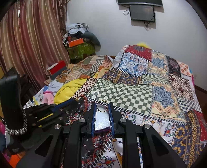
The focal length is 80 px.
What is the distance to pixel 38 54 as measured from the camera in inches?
43.63

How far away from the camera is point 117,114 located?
91 mm

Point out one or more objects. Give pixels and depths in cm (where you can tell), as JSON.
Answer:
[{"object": "gold ring", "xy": [102, 106]}, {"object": "patterned bedspread", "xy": [155, 90], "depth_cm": 28.2}]

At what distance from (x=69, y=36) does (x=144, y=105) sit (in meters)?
1.666

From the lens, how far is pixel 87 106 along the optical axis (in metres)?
0.282

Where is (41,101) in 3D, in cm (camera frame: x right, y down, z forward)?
(-57.4, 15.7, 61.4)

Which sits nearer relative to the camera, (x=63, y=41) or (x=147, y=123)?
(x=147, y=123)

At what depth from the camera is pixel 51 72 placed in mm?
932

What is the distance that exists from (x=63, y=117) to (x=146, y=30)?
145.1 cm

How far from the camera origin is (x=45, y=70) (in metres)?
1.326

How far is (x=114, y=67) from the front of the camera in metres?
0.537

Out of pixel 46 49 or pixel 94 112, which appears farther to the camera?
pixel 46 49

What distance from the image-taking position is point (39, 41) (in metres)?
1.051

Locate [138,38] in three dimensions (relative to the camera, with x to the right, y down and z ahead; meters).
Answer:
(0.636, -0.795, 1.071)

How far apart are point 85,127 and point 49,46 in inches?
71.19

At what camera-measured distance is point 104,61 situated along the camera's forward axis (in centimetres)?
95.6

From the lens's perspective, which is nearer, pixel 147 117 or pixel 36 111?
pixel 36 111

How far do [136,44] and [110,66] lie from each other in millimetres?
913
